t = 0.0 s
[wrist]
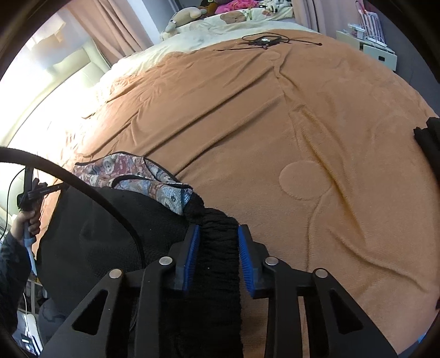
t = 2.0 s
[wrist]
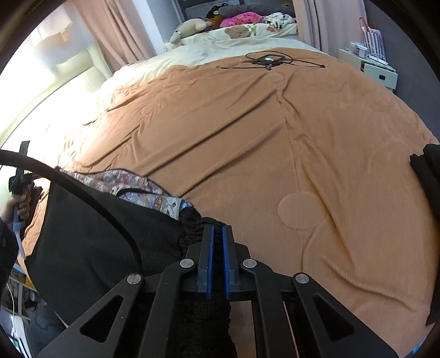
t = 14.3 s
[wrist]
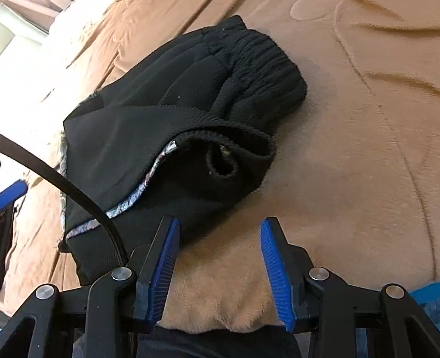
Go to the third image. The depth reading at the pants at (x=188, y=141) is 13.1 cm.
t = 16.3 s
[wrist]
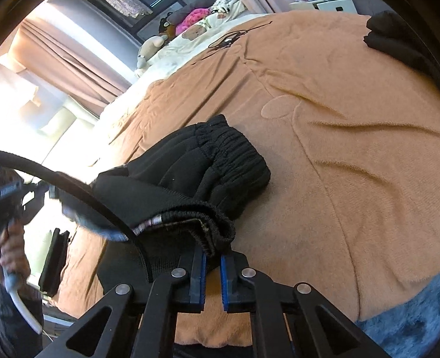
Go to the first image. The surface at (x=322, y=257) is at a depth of 11.8 cm.
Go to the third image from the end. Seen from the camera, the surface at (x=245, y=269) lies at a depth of 7.1 cm.
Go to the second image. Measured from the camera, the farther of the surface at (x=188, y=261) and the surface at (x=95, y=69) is the surface at (x=95, y=69).
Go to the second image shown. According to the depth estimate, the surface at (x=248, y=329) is 11.1 cm from the camera.
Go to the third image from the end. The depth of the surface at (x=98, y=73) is 104.4 cm.
